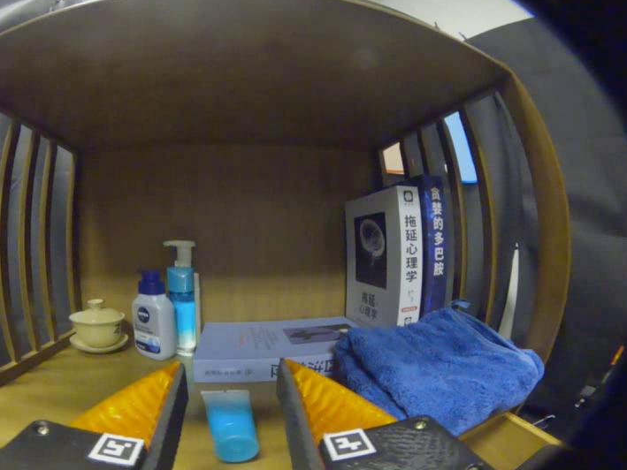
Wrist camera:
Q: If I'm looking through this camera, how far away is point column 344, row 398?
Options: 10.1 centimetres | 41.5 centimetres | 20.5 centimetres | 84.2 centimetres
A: 10.1 centimetres
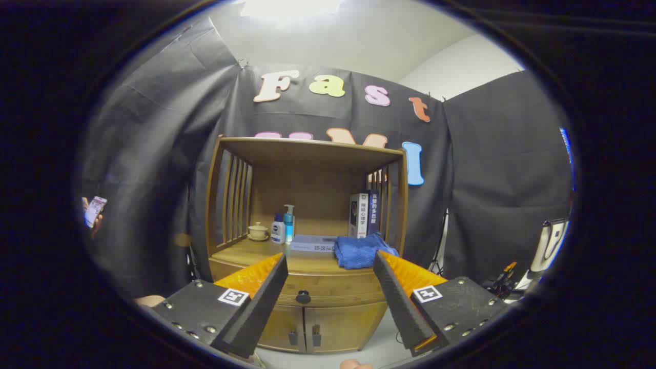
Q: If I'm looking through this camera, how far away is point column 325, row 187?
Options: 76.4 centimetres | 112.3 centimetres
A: 76.4 centimetres
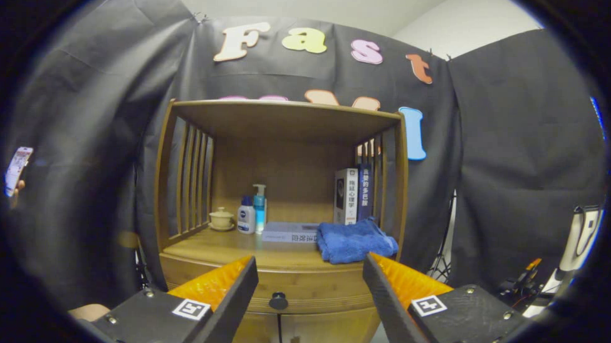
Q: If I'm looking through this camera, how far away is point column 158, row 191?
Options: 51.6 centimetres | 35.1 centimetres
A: 35.1 centimetres
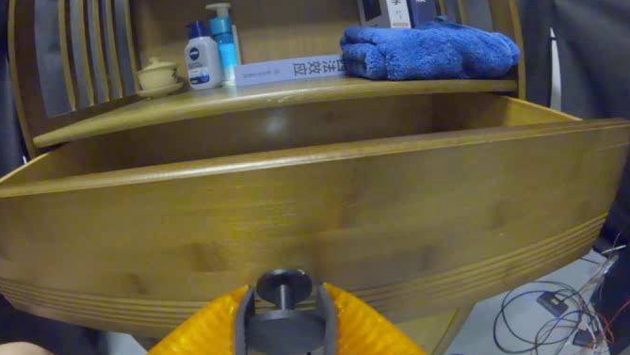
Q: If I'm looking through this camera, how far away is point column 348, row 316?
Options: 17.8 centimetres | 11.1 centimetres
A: 11.1 centimetres
